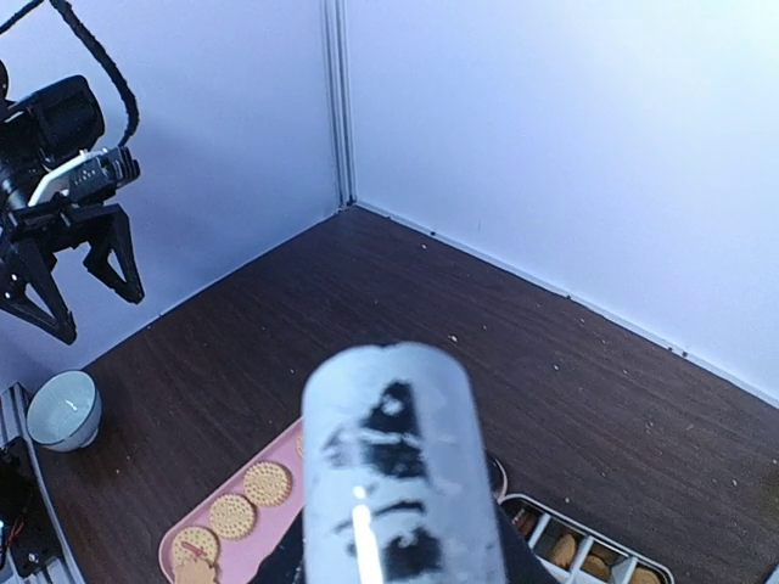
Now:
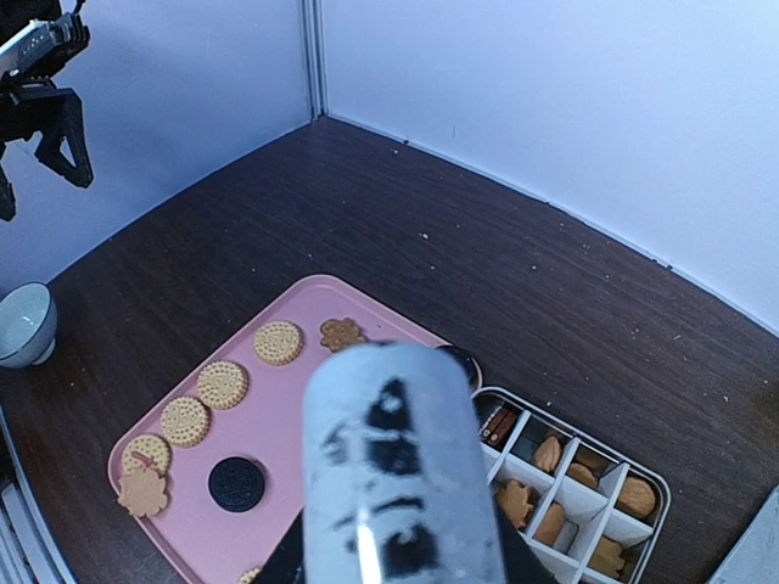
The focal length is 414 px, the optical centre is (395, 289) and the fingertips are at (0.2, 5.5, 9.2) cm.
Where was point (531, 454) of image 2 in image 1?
[550, 548]
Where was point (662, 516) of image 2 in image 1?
out of view
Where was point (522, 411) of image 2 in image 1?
[543, 514]
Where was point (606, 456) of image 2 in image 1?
[617, 551]
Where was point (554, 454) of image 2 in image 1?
[570, 550]
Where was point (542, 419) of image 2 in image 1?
[560, 520]
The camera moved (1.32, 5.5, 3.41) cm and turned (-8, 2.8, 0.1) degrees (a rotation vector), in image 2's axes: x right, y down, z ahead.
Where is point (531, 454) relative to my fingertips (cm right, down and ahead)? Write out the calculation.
Match in image 1: (550, 548)
Lens distortion: too large to triangulate
Estimated depth ≈ 29.1 cm
Right of the camera ≈ 10.5 cm
Down from the camera ≈ 12.8 cm
From the fingertips = (right, down, depth) − fingertips = (10.5, 12.8, 29.1) − (0.2, 5.5, 9.2) = (10.3, 7.3, 19.9) cm
Is that point where the fingertips would close? no
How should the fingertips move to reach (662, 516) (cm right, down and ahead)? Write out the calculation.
Match in image 1: out of view, so can't triangulate
Estimated depth ≈ 22.7 cm
Right of the camera ≈ 19.6 cm
Down from the camera ≈ 16.7 cm
From the fingertips = (right, down, depth) − fingertips = (19.6, 16.7, 22.7) − (0.2, 5.5, 9.2) = (19.4, 11.2, 13.5) cm
Is that point where the fingertips would close? no
